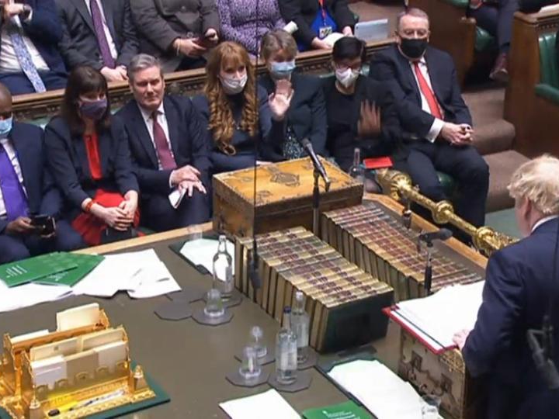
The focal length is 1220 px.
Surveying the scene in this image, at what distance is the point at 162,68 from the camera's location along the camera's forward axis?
6268 millimetres

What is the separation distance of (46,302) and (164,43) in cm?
255

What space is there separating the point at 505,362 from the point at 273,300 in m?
0.89

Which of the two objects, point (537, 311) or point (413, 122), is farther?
point (413, 122)

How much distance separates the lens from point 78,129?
509 cm

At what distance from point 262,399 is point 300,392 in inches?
5.0

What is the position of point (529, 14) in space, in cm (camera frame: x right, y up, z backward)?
(139, 109, -680)

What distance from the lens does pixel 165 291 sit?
4.04 meters

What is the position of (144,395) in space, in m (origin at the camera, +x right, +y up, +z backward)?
(-0.38, -0.52, -3.42)

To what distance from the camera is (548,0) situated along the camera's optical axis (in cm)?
732

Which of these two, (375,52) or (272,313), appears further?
(375,52)

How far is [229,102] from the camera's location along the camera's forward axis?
553 centimetres

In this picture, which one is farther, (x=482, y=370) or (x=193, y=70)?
(x=193, y=70)

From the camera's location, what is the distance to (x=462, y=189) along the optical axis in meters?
6.00

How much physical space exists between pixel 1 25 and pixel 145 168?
113 cm

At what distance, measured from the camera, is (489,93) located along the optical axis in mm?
7550

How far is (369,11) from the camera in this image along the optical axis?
27.3 feet

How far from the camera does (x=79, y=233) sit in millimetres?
5086

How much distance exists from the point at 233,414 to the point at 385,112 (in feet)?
9.21

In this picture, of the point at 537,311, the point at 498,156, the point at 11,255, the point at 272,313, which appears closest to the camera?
the point at 537,311

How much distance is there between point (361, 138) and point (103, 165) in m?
1.33

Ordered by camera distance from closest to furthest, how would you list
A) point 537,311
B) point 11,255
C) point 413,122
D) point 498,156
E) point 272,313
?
point 537,311
point 272,313
point 11,255
point 413,122
point 498,156

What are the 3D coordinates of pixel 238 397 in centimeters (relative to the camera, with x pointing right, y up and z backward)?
(-11, -53, -342)
